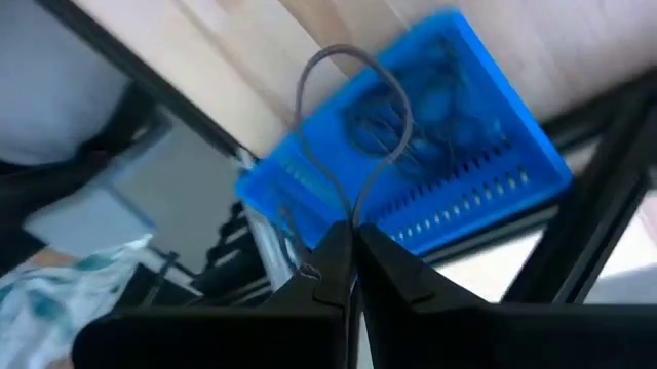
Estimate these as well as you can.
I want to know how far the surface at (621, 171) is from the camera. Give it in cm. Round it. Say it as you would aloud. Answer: fifteen centimetres
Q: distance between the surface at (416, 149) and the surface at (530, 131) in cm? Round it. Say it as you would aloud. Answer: seven centimetres
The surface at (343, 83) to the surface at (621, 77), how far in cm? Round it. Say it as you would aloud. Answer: sixteen centimetres
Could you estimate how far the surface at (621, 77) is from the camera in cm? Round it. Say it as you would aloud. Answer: eighteen centimetres
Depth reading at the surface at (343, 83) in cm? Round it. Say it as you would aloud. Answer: twenty-two centimetres
